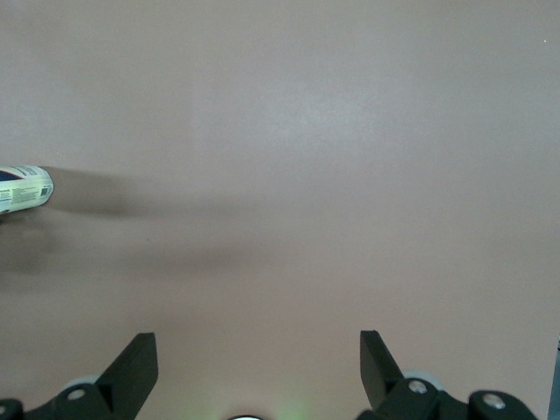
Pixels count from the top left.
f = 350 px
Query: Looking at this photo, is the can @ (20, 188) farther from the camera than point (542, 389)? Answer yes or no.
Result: No.
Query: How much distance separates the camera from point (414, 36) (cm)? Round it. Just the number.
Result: 62
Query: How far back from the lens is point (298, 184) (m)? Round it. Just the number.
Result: 0.65
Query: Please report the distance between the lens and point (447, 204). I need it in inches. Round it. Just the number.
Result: 26
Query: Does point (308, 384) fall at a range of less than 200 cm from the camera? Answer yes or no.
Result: Yes.
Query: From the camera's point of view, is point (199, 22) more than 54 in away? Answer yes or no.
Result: No.
